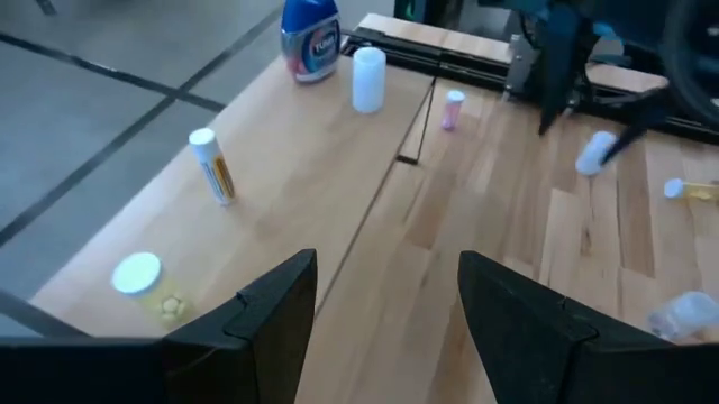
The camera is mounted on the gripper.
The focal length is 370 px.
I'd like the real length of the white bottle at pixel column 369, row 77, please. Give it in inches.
2.7 in
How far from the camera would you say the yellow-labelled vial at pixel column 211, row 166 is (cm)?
27.9 cm
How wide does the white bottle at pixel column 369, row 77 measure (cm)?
3.3 cm
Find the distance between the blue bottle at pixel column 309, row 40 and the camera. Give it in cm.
38.6 cm
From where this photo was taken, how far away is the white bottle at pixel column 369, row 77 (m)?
0.362 m
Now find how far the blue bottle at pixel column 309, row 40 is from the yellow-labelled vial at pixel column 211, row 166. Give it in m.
0.190 m
